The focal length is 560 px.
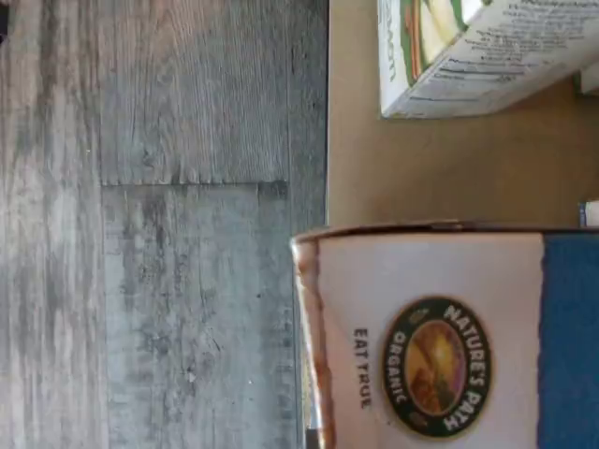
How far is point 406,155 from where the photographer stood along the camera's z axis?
0.316 metres

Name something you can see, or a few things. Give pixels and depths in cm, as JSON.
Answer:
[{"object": "grey wooden floor", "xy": [159, 225], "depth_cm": 39.9}]

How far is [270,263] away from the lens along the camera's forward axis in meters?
0.399

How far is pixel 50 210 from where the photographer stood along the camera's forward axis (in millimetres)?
400

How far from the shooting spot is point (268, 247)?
0.399 meters

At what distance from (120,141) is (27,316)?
14.0cm

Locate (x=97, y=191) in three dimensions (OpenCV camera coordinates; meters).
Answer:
(-0.147, -0.031, 0.399)

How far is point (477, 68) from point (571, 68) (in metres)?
0.038

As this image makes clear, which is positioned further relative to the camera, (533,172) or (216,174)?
(216,174)

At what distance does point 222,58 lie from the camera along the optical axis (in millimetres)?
396

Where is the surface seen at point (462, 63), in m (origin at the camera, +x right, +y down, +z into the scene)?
(0.054, -0.060, 0.199)

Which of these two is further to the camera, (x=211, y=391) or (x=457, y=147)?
(x=211, y=391)

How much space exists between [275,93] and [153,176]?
0.104m

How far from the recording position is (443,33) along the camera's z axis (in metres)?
0.185

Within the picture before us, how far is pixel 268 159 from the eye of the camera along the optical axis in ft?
1.303

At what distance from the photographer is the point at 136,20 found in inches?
15.60

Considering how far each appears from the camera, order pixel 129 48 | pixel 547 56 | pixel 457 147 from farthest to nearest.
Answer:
pixel 129 48 → pixel 457 147 → pixel 547 56

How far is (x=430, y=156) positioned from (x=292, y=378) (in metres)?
0.187
